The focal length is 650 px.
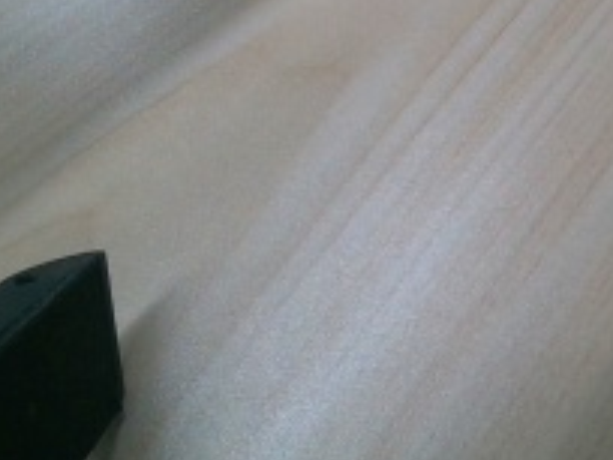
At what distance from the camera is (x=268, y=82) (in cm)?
13.9

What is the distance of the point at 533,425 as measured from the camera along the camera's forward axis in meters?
0.103

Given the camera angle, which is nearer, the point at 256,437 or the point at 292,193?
the point at 256,437

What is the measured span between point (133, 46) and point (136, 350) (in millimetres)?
69

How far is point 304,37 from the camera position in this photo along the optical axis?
14.5 centimetres

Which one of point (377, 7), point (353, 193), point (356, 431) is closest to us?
point (356, 431)

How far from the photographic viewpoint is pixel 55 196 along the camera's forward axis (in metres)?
0.131

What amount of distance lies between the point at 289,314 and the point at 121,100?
0.060m

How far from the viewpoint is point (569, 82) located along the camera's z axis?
13.4 centimetres

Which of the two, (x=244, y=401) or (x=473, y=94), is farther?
(x=473, y=94)

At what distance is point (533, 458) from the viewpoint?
0.331 ft

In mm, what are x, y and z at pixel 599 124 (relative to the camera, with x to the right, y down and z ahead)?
(60, -22, 129)

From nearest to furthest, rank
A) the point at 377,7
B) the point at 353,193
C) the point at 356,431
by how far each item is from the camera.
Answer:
the point at 356,431
the point at 353,193
the point at 377,7

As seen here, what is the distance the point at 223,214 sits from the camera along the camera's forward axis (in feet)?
0.413

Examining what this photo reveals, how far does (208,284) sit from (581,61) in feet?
0.300

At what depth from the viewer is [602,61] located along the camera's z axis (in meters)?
0.136

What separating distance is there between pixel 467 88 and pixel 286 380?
0.071m

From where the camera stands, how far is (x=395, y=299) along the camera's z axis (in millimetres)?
116

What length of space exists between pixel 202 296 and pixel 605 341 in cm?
7.1

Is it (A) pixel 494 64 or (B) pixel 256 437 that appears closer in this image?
(B) pixel 256 437

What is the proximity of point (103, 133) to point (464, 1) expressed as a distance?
0.084 meters

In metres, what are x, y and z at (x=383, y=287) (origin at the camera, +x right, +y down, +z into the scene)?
(0.014, 0.010, 0.117)

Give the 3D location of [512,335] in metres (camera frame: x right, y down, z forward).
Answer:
(0.036, 0.018, 0.111)
